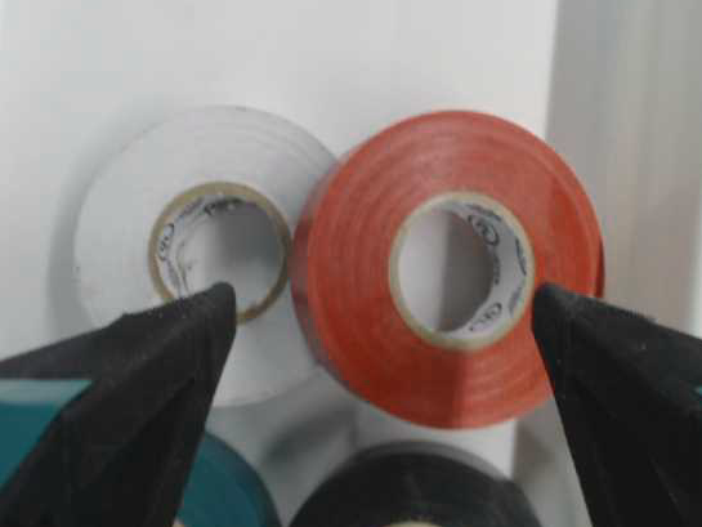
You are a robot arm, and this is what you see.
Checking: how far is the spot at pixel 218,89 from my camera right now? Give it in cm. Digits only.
23

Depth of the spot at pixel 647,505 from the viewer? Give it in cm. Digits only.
12

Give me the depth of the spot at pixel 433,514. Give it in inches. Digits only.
8

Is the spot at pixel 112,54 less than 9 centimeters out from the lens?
no

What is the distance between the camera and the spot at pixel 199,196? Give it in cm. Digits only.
21

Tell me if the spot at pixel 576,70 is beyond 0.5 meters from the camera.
no

